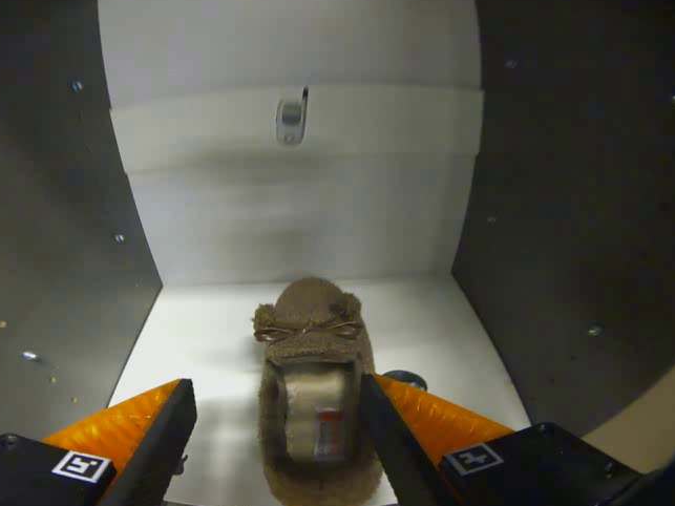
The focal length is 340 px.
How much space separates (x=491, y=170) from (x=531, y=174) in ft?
0.201

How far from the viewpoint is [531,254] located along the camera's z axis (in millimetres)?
240

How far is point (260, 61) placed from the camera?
0.230m

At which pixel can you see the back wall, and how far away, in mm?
(290, 28), 217 mm

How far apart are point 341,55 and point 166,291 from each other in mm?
325

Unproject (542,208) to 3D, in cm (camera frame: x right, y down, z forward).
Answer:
(15.3, -3.5, 22.0)

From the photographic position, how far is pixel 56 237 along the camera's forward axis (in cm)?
17.3

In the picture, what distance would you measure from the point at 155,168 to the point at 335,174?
0.540 feet

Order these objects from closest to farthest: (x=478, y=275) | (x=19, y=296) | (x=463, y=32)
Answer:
(x=19, y=296), (x=463, y=32), (x=478, y=275)

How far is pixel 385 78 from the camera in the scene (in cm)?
25.1

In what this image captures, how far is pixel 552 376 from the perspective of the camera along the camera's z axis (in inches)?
7.88

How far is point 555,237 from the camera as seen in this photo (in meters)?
0.208

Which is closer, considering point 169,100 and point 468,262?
point 169,100

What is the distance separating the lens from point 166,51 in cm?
21.0

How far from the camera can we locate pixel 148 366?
0.828 feet

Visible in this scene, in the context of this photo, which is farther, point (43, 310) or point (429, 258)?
point (429, 258)

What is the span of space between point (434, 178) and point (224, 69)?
0.718 feet

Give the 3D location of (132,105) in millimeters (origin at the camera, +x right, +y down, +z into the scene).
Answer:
(-171, -148, 233)

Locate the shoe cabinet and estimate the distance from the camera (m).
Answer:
(290, 196), 0.308 m
